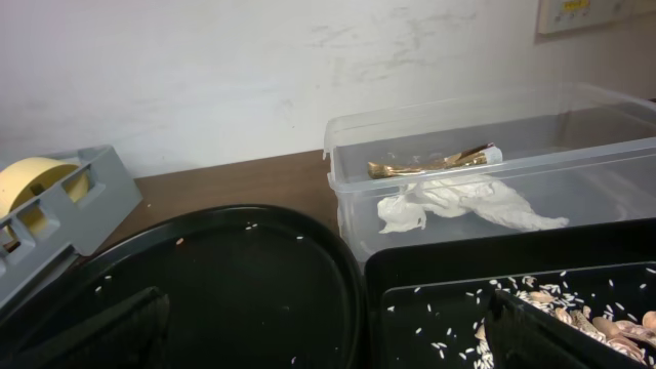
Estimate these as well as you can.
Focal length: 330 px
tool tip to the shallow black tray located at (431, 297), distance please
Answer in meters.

Around 0.229 meters, I'd say.

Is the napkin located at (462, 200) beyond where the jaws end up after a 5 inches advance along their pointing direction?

Yes

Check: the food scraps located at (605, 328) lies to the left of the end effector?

No

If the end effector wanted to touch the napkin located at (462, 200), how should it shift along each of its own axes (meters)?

The fingertips will meet the napkin located at (462, 200) after a gripper-frame move of 0.154 meters to the right, 0.103 meters down and 0.265 meters forward.

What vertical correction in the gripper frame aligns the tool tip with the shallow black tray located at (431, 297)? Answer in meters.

In the gripper frame, the vertical correction needed to align with the shallow black tray located at (431, 297) is 0.142 meters down.

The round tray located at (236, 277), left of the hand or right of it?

Confirmed: left.

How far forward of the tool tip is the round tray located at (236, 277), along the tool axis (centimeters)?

The round tray located at (236, 277) is 21.4 centimeters ahead.

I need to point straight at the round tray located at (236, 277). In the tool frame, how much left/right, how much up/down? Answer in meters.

The in-plane displacement from the gripper axis to the round tray located at (236, 277) amounts to 0.098 meters to the left and 0.171 meters down.

